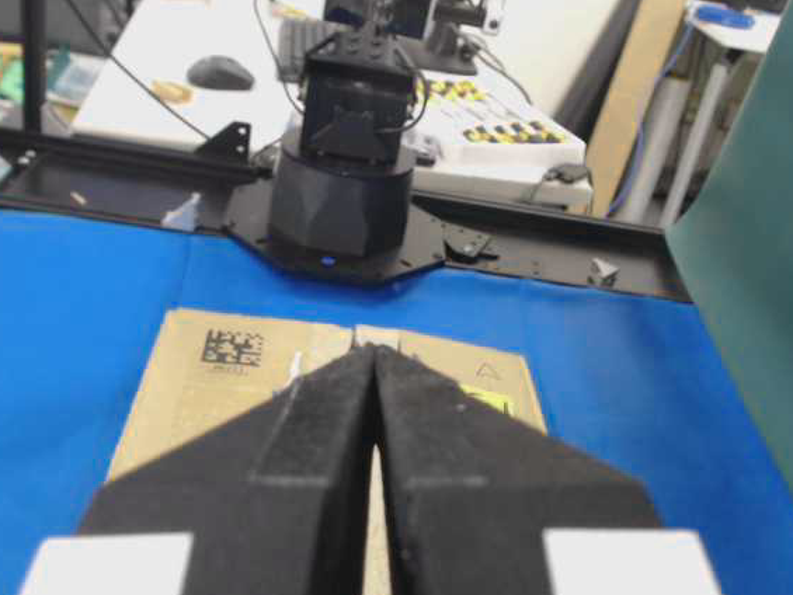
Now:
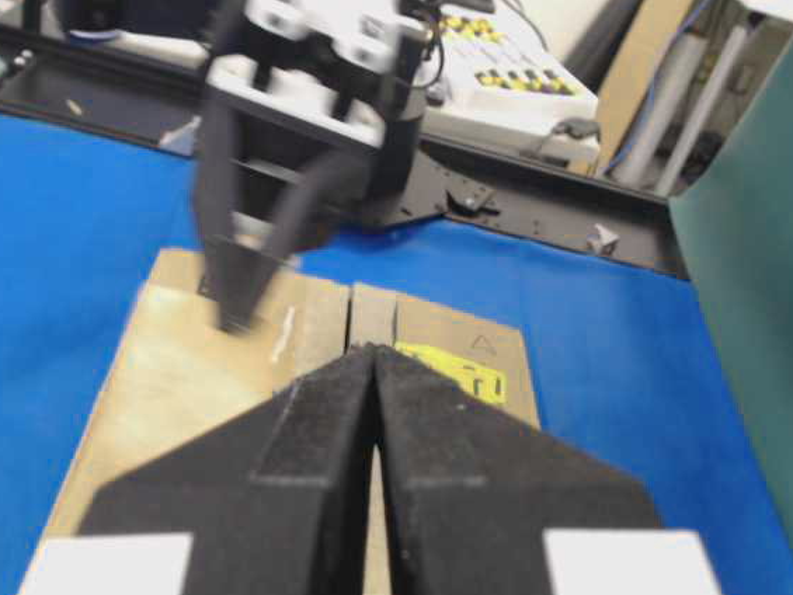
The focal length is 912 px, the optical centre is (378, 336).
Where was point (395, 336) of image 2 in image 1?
hidden
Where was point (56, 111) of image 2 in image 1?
[62, 202]
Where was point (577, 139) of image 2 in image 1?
[569, 183]
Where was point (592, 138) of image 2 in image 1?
[584, 181]
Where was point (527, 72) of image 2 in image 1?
[513, 125]
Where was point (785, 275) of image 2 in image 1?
[782, 285]
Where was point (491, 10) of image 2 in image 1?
[473, 72]
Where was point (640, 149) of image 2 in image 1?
[637, 193]
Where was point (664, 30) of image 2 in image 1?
[646, 77]
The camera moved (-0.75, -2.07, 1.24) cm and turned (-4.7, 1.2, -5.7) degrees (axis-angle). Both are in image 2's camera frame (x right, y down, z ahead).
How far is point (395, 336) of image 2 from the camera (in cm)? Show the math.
In image 1: hidden, so can't triangulate
Depth by eye ~ 47.5 cm
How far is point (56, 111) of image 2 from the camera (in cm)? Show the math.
In image 1: (62, 202)
Lens distortion: small
Without the rotation = (62, 202) rotated by (4.7, -1.2, 5.7) degrees = (54, 91)
Parallax in y = 91 - 111 = -20 px
Pixels from centre = 91 - 336 = -245 px
Depth = (focal length * move down - pixels from centre * move ahead) / parallax = (912 * (-2.07) - (-245) * 1.24) / (-20) = (-1887.84 - (-303.8)) / (-20) = -1584.04 / (-20) = 79.2 cm
